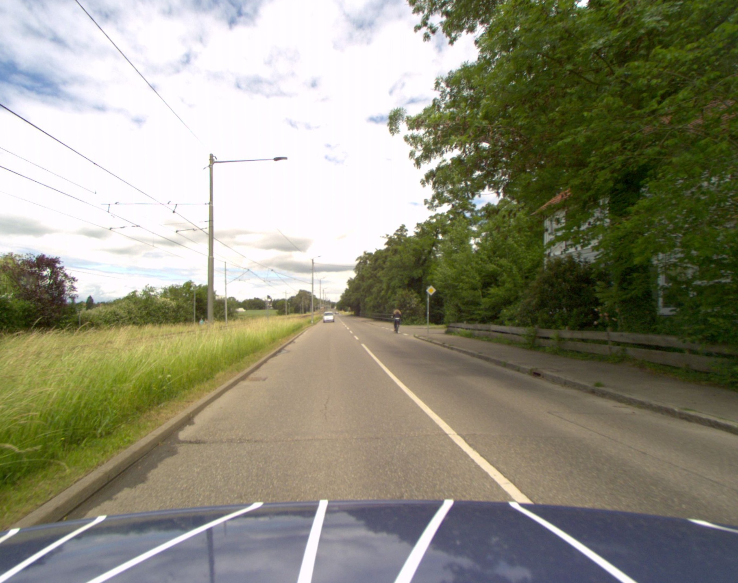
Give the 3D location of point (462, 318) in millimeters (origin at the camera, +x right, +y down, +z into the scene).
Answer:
(5697, 1740, 24214)

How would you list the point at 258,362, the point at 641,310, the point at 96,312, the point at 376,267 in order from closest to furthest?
the point at 641,310 < the point at 258,362 < the point at 96,312 < the point at 376,267

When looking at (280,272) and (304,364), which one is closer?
(304,364)

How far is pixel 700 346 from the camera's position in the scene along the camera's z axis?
812cm

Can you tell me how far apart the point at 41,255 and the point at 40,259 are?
35.7 inches

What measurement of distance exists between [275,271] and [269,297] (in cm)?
2400

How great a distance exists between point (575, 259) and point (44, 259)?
33.3m

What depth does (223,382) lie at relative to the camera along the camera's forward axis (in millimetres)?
8075

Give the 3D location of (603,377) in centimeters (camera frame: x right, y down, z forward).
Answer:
(517, 195, 889)

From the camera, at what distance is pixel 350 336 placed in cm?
2211

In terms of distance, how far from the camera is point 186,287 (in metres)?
54.2

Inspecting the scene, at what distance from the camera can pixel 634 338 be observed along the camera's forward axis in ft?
32.6

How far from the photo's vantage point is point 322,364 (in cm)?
1178

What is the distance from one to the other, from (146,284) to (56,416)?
137 ft

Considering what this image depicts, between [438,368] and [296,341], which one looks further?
[296,341]

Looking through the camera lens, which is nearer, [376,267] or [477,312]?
[477,312]

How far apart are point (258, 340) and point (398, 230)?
49964mm

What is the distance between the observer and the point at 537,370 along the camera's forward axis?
9.89 meters

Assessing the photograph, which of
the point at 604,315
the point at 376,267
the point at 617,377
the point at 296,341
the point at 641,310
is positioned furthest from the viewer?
the point at 376,267

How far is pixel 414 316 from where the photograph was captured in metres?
43.4

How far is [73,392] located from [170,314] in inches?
1806

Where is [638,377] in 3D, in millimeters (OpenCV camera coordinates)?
(5859, 1926, 8839)

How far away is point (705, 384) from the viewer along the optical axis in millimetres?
7926
